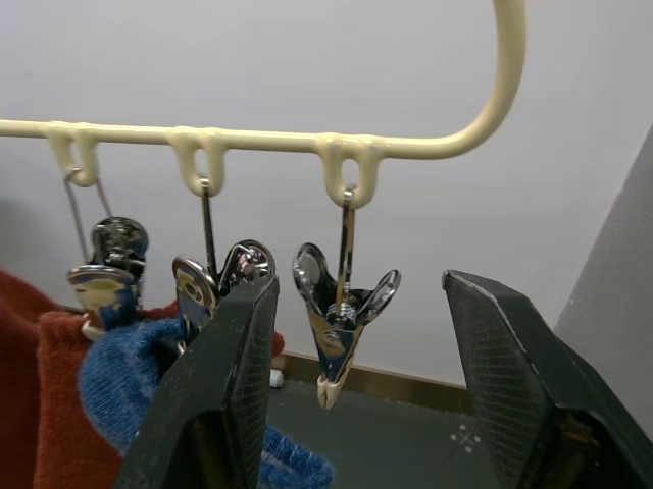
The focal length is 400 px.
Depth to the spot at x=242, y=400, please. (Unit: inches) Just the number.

2.7

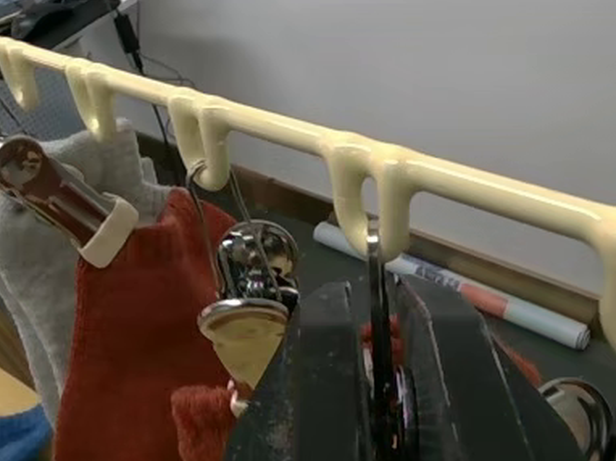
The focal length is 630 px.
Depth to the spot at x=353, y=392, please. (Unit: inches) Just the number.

2.7

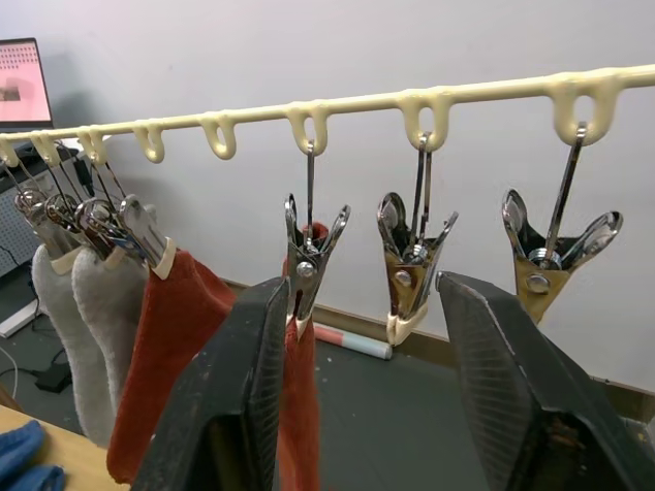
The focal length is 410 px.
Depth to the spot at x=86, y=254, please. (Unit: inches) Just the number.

8.1

